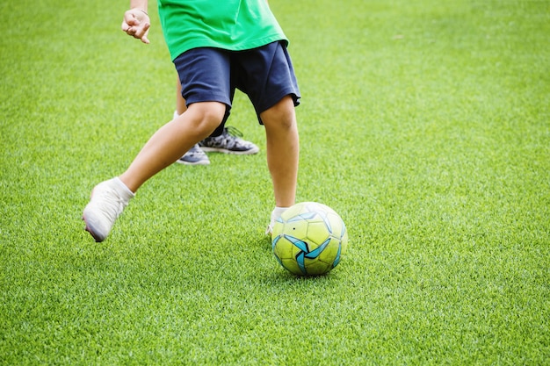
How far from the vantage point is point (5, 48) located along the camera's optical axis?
12.3 m

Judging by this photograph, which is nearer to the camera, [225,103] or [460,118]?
[225,103]

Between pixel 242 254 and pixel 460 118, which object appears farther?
pixel 460 118

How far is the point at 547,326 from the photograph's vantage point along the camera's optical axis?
439 cm

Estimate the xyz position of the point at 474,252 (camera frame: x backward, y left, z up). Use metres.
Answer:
(-5.52, -0.96, -0.33)

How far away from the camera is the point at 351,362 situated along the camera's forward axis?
3998 millimetres

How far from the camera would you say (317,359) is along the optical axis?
4027mm

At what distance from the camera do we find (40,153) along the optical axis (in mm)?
7824

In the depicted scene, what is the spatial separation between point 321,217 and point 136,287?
2.76 ft

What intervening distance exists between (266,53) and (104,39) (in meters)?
8.62

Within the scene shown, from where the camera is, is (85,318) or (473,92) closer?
(85,318)

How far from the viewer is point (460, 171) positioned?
7.47 m

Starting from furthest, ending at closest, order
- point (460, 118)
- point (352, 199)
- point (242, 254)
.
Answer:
point (460, 118), point (352, 199), point (242, 254)

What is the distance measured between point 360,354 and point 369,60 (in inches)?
338

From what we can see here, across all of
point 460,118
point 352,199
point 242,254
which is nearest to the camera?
point 242,254

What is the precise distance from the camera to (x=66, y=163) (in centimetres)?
759

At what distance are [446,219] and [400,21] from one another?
382 inches

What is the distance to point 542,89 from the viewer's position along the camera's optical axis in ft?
34.2

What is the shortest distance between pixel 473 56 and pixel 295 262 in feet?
26.3

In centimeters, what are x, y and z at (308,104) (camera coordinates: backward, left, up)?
(-1001, -29, 68)

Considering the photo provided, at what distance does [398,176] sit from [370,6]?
10.4 meters

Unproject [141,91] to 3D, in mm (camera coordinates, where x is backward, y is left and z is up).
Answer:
(-10375, 1203, 820)

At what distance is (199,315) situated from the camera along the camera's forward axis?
14.8ft
